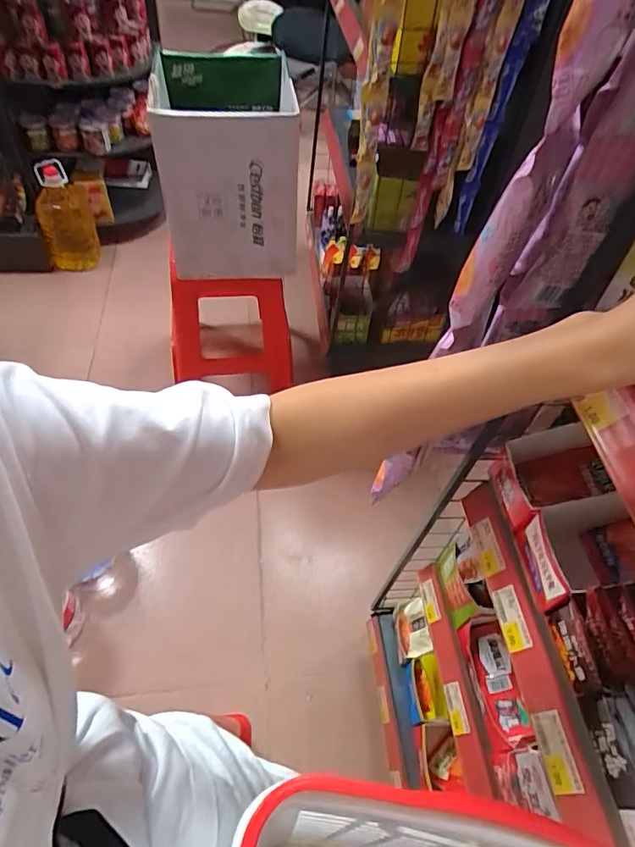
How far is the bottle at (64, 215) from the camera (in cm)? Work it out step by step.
Opposite edges: (49, 159), (83, 272)
True size ≈ 35.3 cm
Size in pixels = √((83 - 49)² + (272 - 159)²) = 118 px
Focal length ≈ 490 px
Depth = focal length × true size / size in pixels = 490 × 35.3 / 118 = 146.6 cm
